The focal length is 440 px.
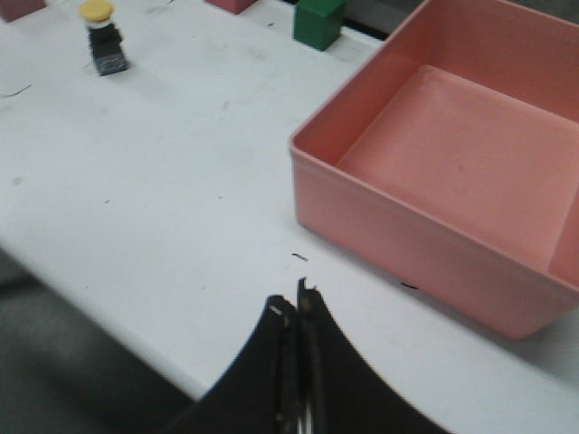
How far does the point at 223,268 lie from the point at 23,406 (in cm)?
86.6

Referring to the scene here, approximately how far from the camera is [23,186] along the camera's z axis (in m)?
0.436

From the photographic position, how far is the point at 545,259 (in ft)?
1.315

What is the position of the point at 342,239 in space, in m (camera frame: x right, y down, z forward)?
(0.049, 0.029, 0.392)

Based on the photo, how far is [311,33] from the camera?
58.0 cm

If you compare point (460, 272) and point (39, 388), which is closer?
point (460, 272)

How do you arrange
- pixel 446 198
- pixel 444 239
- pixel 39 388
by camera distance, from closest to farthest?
pixel 444 239
pixel 446 198
pixel 39 388

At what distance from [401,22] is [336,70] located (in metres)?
0.105

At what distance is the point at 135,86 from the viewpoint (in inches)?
21.07

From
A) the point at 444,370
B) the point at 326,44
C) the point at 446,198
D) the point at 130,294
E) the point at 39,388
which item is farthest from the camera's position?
the point at 39,388

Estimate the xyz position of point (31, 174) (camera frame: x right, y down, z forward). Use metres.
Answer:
(-0.253, -0.031, 0.446)

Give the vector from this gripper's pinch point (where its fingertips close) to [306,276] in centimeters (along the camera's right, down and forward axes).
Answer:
(1.4, 2.9, 27.1)

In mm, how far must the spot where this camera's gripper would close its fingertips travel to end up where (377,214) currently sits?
230

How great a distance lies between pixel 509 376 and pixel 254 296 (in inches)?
8.09

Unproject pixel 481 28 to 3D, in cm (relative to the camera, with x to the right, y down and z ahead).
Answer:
(21.7, -19.8, 50.1)

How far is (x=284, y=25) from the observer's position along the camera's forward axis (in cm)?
62.3

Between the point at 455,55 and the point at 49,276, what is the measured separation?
1.626ft

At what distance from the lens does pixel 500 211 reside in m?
0.432

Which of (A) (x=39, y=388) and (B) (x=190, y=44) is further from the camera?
(A) (x=39, y=388)

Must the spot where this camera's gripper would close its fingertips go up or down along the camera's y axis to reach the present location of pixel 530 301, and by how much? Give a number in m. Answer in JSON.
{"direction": "down", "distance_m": 0.033}

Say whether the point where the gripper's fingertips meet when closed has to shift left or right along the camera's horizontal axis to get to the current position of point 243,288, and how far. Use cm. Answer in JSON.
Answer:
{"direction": "left", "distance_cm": 4.0}

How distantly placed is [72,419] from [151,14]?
84.0 cm

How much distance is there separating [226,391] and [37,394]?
3.721ft

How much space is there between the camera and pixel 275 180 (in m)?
0.455

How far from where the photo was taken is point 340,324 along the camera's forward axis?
0.362 m

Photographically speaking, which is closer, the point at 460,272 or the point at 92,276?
the point at 460,272

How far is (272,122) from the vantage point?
50.8cm
